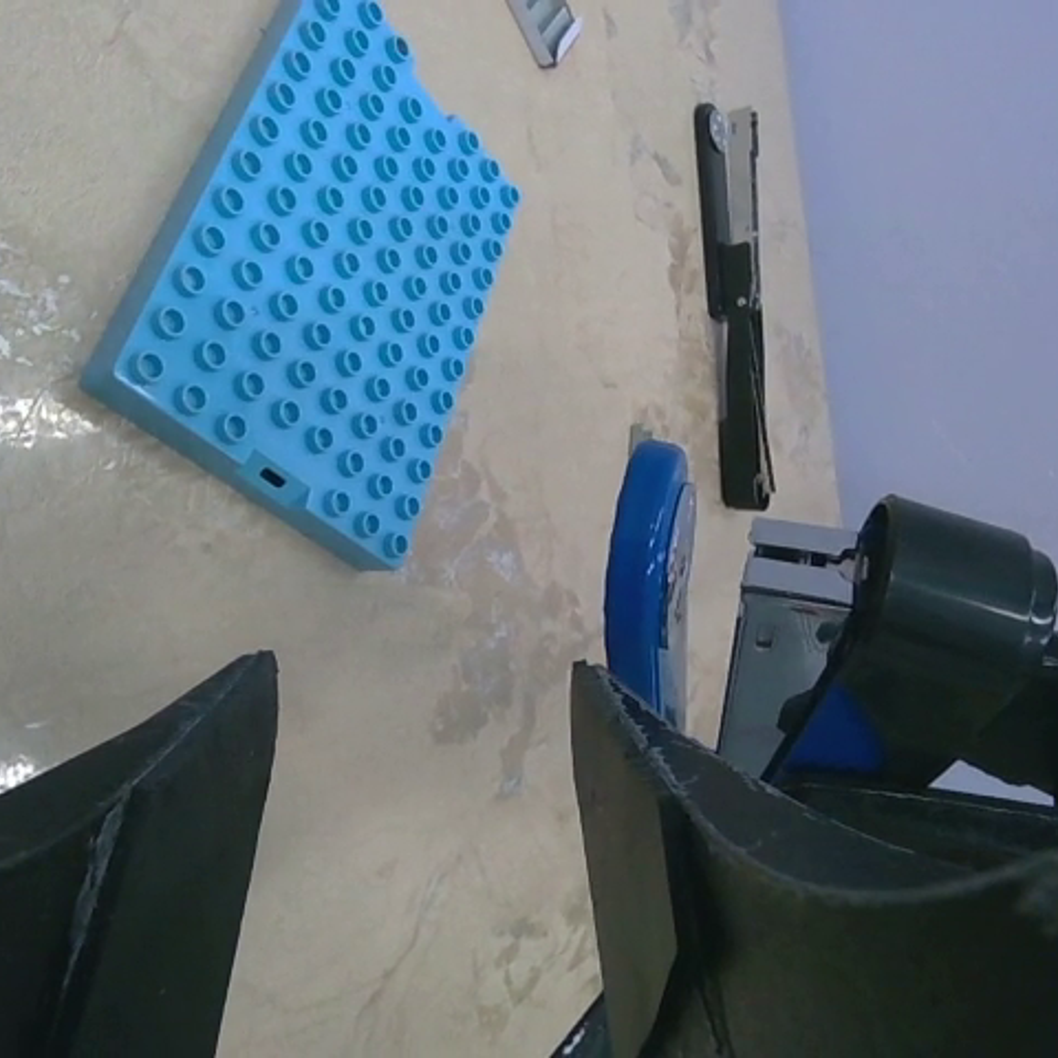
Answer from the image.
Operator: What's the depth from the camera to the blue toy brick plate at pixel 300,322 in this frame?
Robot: 0.290 m
